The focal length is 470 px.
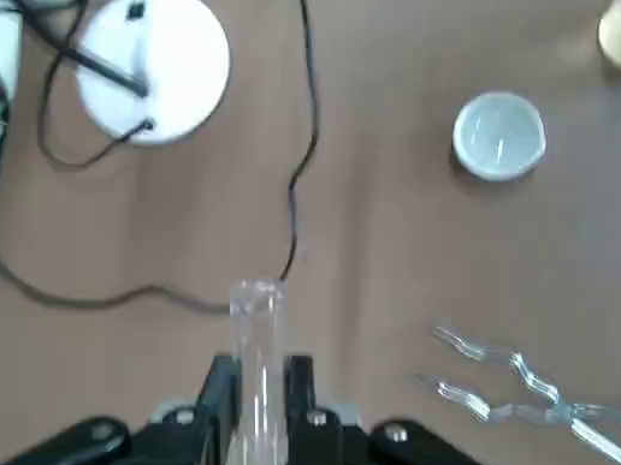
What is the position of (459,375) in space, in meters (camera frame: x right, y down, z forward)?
(0.120, 0.116, 0.383)

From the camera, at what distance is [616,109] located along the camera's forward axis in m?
0.383

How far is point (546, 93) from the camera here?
388mm

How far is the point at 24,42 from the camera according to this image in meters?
0.424

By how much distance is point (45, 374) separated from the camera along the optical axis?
0.409 meters

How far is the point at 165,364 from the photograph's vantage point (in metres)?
0.402

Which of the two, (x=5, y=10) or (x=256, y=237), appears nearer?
(x=256, y=237)

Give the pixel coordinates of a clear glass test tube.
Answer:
[255, 353]

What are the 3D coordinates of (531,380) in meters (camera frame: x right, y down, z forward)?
(0.175, 0.117, 0.377)

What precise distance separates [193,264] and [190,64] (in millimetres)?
175

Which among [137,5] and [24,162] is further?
[24,162]

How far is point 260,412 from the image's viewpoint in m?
0.139

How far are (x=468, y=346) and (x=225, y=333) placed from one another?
201 millimetres

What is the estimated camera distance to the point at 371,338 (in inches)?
15.33

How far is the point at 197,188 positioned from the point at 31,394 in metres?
0.241

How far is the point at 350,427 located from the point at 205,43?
1.214 feet

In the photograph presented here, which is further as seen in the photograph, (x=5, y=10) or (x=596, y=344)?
(x=5, y=10)

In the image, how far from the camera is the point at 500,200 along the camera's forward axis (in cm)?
38.7
